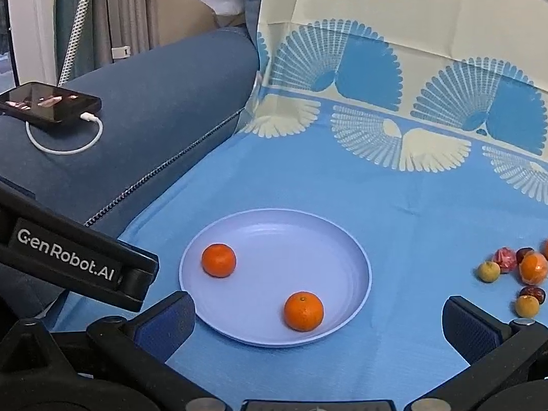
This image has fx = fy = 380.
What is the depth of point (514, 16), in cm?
59.0
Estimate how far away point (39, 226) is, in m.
0.09
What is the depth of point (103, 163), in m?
0.40
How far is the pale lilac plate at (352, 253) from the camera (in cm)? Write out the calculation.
True span ~ 19.9 cm
Edge pixels: (178, 278), (371, 278)
Span in pixels = 371 - 178 = 193 px
Depth = focal length * true span / span in pixels = 380 * 19.9 / 193 = 39.2 cm
